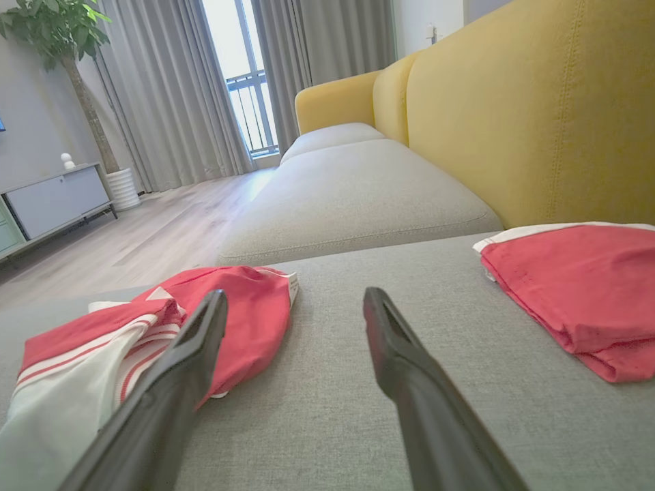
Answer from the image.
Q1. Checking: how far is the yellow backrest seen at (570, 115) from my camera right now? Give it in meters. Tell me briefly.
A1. The yellow backrest seen at (570, 115) sits about 0.504 m away.

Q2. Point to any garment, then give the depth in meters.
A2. (256, 300), 0.289 m

